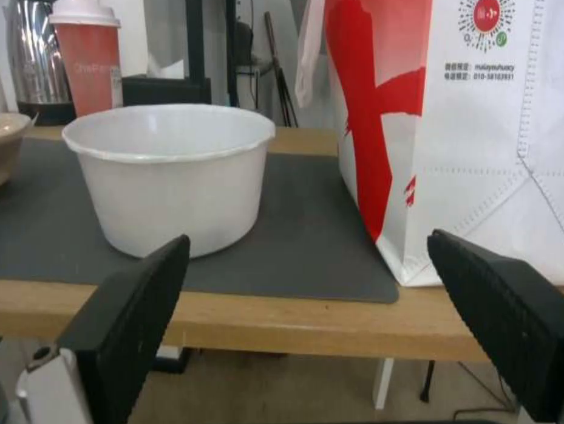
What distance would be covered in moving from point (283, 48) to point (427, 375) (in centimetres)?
242.9

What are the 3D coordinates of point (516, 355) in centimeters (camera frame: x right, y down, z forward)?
(6.4, 2.9, 7.9)

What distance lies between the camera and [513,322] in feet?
0.261

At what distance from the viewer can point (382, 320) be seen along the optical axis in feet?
0.831

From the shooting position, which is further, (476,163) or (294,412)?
(294,412)

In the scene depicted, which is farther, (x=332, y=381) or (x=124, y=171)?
(x=332, y=381)

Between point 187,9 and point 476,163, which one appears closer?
point 476,163

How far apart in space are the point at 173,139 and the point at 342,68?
0.276 meters

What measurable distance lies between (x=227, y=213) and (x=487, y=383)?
1490 millimetres

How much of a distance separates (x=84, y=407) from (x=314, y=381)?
1.367 meters

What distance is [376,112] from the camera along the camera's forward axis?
0.294 meters

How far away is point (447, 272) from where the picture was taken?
0.360 ft

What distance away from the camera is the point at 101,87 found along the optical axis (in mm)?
446

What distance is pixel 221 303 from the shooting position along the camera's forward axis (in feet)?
0.871

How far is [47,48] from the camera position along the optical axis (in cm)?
70.9

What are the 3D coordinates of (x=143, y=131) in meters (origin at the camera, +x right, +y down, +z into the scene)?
(-0.205, -0.089, 0.436)

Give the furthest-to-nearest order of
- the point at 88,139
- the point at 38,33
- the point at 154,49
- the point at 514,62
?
the point at 154,49 → the point at 38,33 → the point at 88,139 → the point at 514,62

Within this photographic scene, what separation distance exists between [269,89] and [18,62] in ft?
7.211

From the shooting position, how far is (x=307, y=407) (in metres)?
1.206

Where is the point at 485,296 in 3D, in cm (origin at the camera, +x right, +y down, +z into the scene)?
(6.3, 2.0, 9.0)

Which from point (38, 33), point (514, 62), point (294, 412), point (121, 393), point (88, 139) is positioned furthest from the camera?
point (294, 412)

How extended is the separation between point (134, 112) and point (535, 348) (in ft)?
1.526

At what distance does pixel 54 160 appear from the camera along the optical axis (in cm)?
54.3
